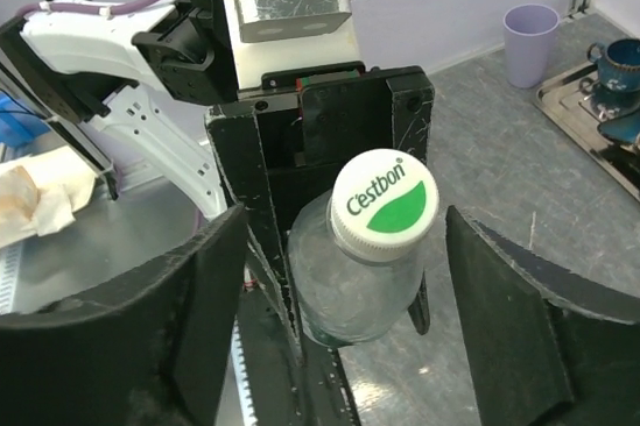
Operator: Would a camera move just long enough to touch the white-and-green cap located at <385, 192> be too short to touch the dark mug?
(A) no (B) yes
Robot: B
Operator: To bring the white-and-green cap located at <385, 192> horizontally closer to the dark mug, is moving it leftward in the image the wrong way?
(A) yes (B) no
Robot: A
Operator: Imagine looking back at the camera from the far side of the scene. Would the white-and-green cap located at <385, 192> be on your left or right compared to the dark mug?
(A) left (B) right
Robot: B
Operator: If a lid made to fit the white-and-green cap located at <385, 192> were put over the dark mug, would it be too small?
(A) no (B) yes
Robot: B
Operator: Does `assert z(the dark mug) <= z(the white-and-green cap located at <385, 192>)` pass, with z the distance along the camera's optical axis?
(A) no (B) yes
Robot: A
